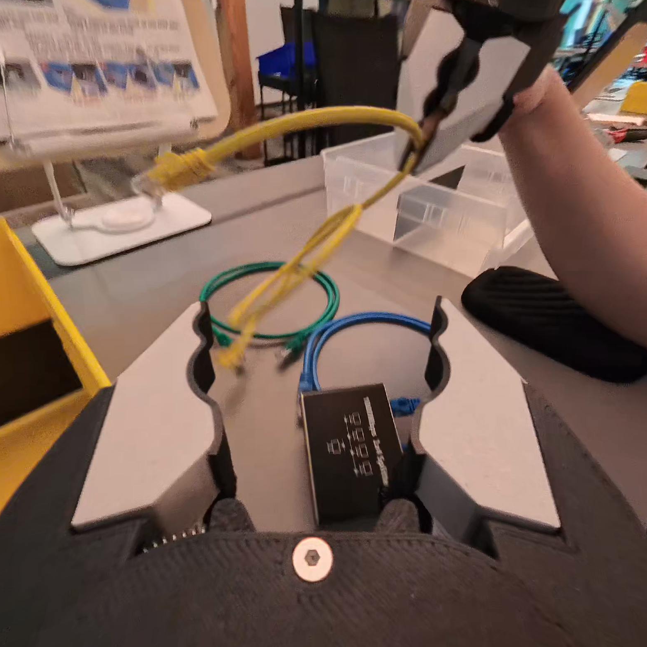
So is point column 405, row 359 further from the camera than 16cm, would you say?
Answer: Yes.
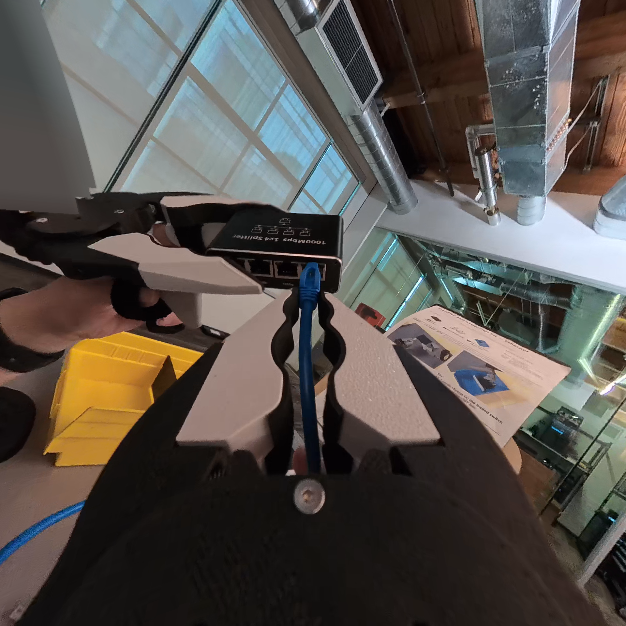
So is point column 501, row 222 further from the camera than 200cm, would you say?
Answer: Yes.
